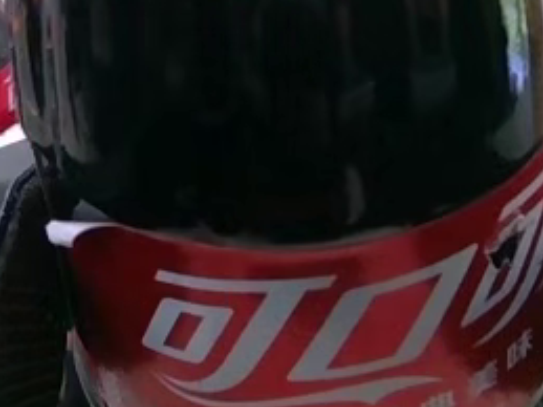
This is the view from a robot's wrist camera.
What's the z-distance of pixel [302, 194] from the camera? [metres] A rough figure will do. About 0.06 m.
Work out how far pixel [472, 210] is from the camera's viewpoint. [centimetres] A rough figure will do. The depth is 7 cm.
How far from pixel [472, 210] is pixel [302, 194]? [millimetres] I'd say 14 mm.
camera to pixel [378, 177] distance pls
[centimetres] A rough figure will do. It's 6 cm away.
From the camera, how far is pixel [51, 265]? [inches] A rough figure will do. About 3 in from the camera.
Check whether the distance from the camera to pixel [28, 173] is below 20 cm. yes
